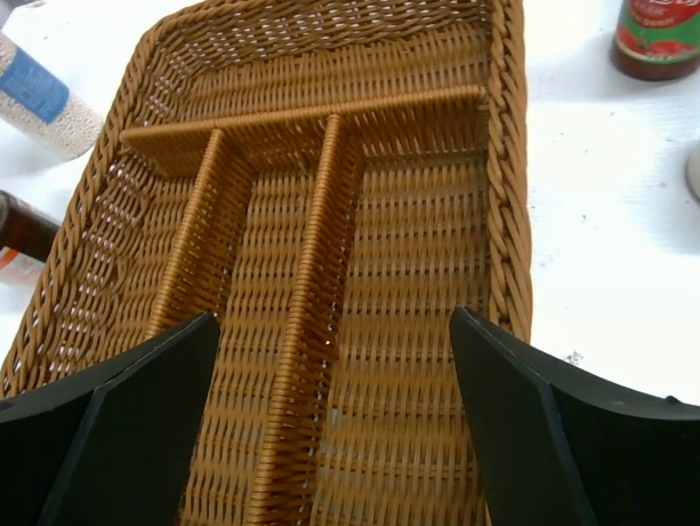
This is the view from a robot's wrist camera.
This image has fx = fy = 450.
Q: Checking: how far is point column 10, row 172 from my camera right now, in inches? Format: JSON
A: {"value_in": 18.3}
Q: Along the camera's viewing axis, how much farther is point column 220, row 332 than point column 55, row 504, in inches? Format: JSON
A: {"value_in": 8.7}
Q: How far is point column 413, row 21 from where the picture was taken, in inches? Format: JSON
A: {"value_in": 12.8}
